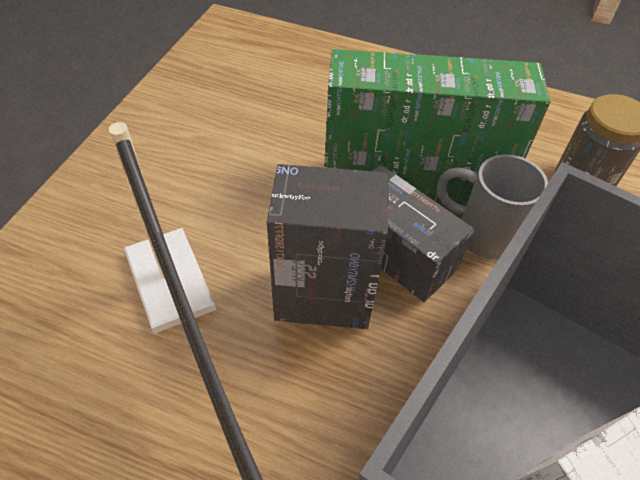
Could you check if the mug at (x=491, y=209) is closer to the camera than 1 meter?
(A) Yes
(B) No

(A) Yes

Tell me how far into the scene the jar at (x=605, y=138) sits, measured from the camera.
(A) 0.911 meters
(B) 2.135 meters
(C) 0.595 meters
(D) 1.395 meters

(C) 0.595 meters

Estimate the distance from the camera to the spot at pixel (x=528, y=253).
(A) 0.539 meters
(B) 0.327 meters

(A) 0.539 meters

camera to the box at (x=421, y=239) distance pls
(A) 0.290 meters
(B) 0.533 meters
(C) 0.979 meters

(B) 0.533 meters

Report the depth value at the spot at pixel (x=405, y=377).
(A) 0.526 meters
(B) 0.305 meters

(A) 0.526 meters

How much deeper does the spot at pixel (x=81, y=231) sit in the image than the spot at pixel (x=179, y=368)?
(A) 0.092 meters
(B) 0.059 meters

(A) 0.092 meters

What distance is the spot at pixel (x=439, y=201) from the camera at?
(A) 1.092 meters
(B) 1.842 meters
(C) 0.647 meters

(C) 0.647 meters

